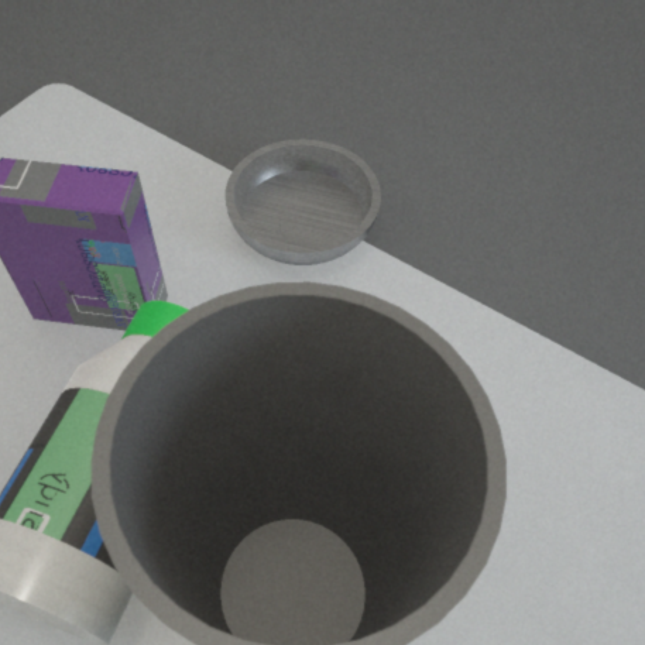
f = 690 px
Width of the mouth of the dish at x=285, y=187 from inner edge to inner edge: 2 inches
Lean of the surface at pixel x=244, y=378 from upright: 6 deg
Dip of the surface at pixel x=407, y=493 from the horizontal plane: 84 deg
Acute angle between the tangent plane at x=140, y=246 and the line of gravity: 0 deg
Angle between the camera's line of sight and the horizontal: 56 deg
